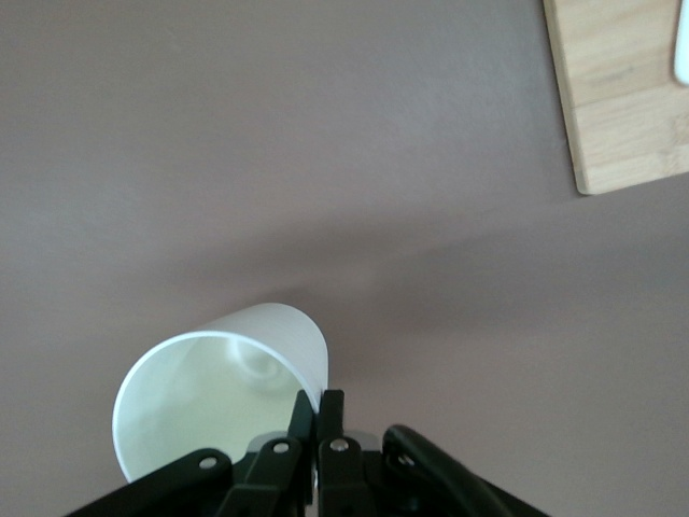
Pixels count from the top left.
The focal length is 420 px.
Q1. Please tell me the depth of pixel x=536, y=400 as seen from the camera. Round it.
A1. 12 inches

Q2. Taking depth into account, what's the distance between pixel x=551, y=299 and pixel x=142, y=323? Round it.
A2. 12 inches

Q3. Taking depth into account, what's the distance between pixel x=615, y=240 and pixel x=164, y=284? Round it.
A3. 13 inches

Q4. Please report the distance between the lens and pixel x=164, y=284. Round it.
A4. 13 inches

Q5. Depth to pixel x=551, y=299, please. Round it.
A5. 11 inches

